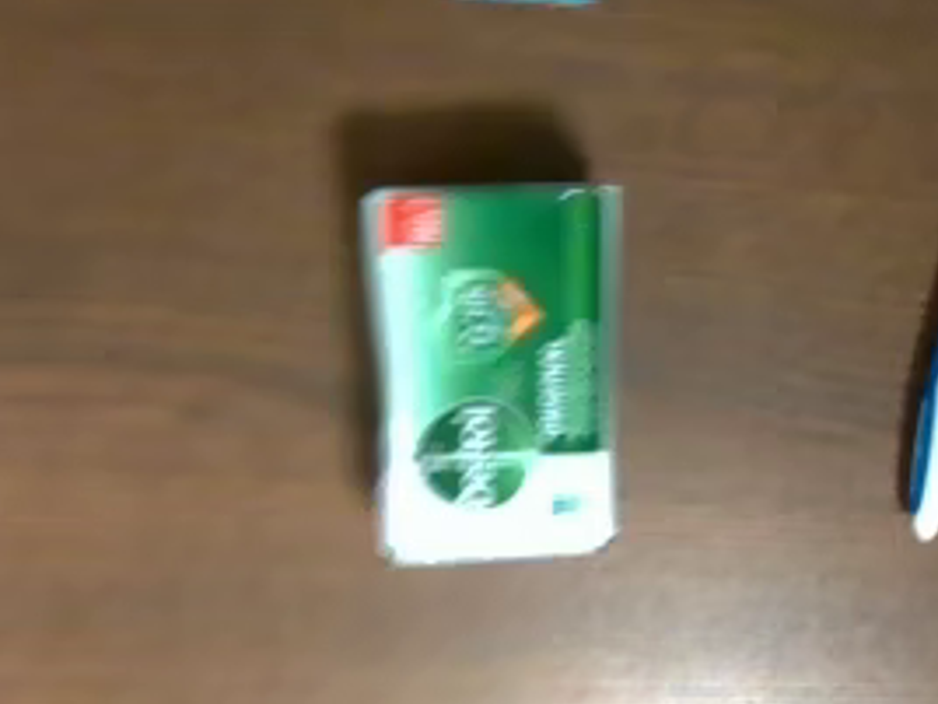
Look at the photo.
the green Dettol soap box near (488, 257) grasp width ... 5.3 centimetres
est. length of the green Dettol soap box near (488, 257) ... 8.7 centimetres
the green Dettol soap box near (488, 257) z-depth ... 25.7 centimetres
